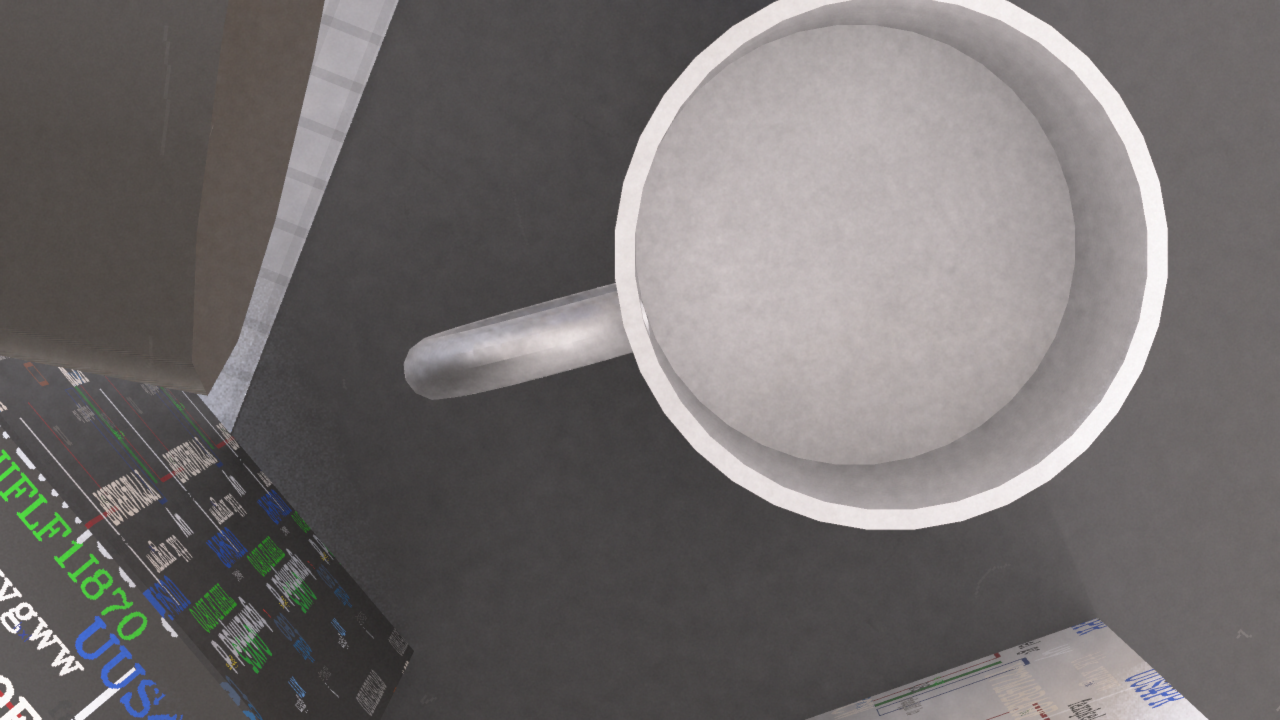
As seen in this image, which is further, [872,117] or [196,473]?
[872,117]

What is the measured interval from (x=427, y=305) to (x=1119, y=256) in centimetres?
13.1

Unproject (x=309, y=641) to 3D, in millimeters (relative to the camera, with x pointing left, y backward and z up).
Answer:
(50, -567, -43)

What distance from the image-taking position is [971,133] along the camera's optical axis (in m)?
0.651

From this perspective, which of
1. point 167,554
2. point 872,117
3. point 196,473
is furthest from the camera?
point 872,117

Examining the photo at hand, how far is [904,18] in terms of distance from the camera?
61.5cm

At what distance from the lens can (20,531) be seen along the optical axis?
1.593 ft

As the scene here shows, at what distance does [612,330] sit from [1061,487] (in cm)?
11.9

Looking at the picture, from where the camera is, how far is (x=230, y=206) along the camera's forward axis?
1.062ft

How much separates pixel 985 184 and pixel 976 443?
0.049 metres

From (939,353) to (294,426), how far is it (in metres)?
0.114

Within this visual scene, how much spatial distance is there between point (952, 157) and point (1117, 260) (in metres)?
0.064

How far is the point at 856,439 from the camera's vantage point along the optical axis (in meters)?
0.653

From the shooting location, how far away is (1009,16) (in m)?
0.557

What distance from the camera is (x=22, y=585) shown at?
1.594ft

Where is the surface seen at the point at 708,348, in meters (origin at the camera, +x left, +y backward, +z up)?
(-0.012, -0.653, 0.002)

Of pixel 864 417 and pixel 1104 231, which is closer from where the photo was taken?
pixel 1104 231

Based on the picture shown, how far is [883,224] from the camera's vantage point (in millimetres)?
652

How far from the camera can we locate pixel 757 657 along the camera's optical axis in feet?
2.163

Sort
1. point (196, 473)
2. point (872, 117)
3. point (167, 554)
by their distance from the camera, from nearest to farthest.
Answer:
point (167, 554) < point (196, 473) < point (872, 117)

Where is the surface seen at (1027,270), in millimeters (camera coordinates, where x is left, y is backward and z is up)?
(-68, -652, 16)

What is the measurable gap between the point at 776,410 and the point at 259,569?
115 mm
